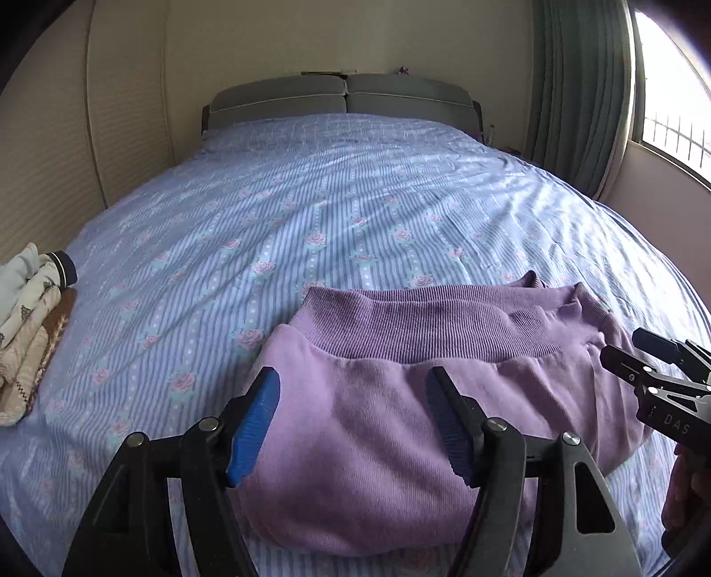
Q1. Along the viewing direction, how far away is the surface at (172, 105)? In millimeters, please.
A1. The depth is 1358 millimeters.

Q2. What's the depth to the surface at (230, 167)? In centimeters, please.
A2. Maybe 62.9 centimeters.

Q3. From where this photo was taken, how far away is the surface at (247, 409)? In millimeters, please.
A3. Maybe 83 millimeters.

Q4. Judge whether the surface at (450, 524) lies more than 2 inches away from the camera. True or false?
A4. true

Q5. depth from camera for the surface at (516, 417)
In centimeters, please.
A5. 12.5 centimeters.

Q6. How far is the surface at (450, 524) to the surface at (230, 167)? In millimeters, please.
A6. About 806 millimeters.

